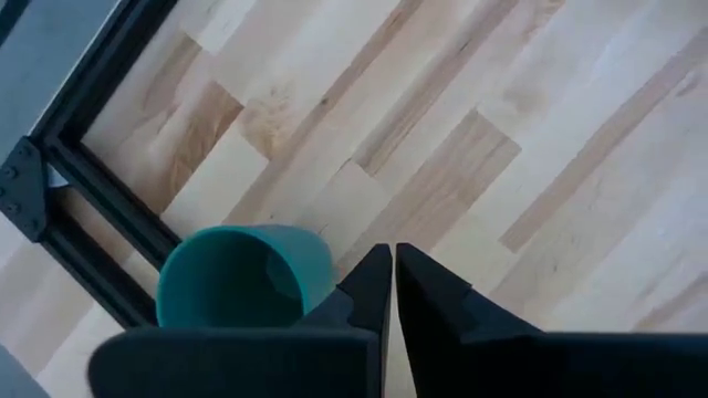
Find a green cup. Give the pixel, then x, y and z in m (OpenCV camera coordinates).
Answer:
[239, 275], at (-0.081, 0.050, 0.247)

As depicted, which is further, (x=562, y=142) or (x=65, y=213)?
(x=65, y=213)

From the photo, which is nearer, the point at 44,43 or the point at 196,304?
the point at 196,304

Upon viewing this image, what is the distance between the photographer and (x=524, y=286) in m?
0.248

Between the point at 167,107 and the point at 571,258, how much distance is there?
12.90 inches

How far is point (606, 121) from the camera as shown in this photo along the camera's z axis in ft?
0.787

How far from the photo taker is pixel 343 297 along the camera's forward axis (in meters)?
0.071

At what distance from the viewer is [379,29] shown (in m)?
0.265

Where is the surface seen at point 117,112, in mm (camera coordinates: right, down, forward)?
(-202, -77, 300)

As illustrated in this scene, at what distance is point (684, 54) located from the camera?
0.762 ft

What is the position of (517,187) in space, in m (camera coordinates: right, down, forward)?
(0.112, -0.011, 0.249)

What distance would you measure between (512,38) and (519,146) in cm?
7.6

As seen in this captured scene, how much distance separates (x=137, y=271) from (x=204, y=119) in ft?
0.439

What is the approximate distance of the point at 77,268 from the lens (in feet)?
0.941

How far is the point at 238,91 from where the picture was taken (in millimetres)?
283

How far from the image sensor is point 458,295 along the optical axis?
0.073 meters

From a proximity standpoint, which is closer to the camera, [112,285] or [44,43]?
[112,285]

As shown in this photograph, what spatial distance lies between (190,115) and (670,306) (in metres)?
0.373
